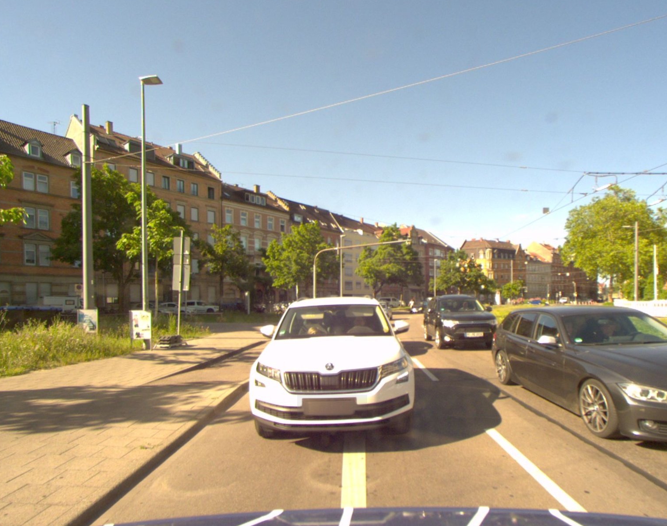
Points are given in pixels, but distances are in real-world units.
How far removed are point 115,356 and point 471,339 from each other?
998 centimetres

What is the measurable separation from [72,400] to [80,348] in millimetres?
4446

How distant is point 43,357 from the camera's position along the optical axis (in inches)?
379

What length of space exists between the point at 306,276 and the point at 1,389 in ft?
126

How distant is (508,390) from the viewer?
6487 millimetres

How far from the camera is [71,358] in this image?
10292 millimetres

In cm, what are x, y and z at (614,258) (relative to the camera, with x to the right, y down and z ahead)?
(4061, -53, 5609)

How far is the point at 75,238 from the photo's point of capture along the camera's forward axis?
29.4 m

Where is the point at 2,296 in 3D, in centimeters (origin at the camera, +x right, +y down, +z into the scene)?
(-3099, 332, 3904)

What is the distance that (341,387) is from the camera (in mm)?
3819

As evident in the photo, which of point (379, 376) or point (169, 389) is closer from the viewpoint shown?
point (379, 376)

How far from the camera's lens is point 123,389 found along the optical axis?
761cm

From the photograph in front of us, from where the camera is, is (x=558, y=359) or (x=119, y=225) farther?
(x=119, y=225)

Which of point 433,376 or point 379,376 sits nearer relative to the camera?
point 379,376

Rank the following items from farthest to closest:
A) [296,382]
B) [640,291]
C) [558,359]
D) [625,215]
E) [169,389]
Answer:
[625,215] > [640,291] > [169,389] > [558,359] > [296,382]

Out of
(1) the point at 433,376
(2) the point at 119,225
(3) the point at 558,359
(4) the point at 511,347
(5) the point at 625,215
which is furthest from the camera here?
(5) the point at 625,215

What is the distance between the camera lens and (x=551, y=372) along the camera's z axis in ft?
16.2

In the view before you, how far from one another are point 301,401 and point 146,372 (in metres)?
6.97

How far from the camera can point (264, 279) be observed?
6114 cm

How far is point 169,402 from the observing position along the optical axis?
259 inches

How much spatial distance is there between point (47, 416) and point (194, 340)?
11.2 meters

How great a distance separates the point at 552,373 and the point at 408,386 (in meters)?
2.18

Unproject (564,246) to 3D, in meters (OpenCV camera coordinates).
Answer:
(33.55, -2.30, 56.90)
